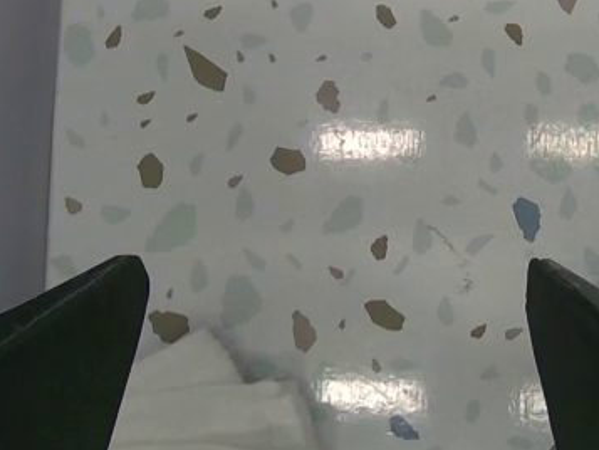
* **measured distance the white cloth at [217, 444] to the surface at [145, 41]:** 21.0 cm
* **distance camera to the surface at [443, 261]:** 32.1 cm
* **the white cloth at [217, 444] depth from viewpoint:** 32.3 cm
